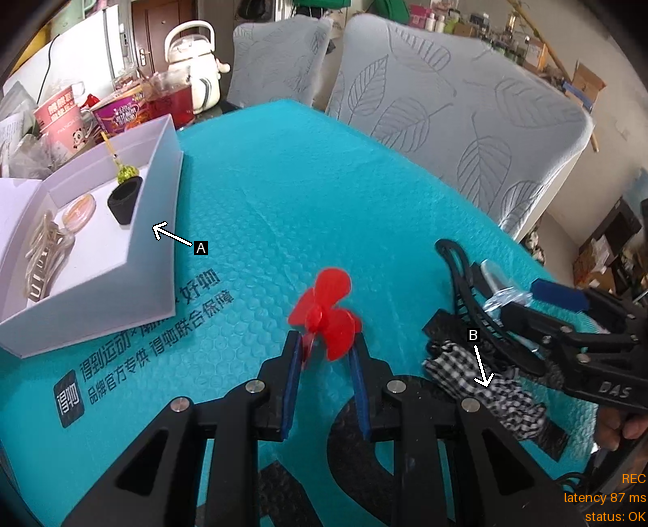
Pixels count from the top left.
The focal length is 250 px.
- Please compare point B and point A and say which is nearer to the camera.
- Point B
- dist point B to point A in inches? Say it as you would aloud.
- Nine inches
